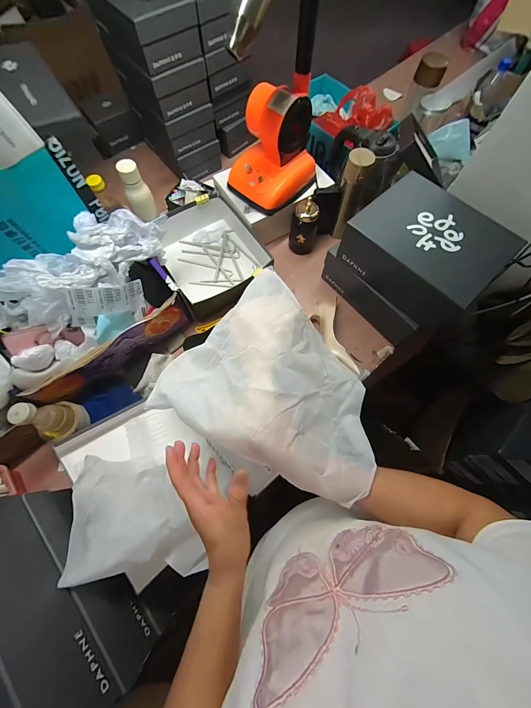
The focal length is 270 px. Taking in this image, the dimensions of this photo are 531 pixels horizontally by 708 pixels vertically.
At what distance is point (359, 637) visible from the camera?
206mm

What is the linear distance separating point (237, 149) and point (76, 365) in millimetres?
928

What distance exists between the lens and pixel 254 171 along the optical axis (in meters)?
0.72

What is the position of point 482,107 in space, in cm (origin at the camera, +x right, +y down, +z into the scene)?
(67.5, -76.4, 83.5)

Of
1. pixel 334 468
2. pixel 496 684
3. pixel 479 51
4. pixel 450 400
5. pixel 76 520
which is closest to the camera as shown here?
pixel 496 684

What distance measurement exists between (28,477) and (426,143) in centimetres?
145.7

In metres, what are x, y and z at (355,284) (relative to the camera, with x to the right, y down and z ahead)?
(0.237, -0.185, 0.712)

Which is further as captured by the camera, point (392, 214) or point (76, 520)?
point (392, 214)

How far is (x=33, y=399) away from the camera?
1.879ft

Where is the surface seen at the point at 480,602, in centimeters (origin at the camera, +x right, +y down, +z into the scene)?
(15.4, 17.8, 19.2)

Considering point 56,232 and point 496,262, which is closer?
point 496,262

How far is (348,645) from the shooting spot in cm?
20.5

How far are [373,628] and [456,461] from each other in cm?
90.9

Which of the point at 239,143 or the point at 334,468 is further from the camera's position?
the point at 239,143

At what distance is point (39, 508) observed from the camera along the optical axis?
42.3 cm

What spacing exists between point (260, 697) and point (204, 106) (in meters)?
1.18

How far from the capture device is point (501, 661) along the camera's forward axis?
6.49 inches

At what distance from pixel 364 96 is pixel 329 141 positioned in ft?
0.49

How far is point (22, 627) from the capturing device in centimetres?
29.6

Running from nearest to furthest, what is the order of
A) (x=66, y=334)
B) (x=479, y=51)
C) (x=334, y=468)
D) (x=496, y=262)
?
(x=334, y=468)
(x=496, y=262)
(x=66, y=334)
(x=479, y=51)

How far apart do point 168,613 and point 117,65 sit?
135.4cm

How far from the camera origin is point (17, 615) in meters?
0.30

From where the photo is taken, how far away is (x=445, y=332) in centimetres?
88.9
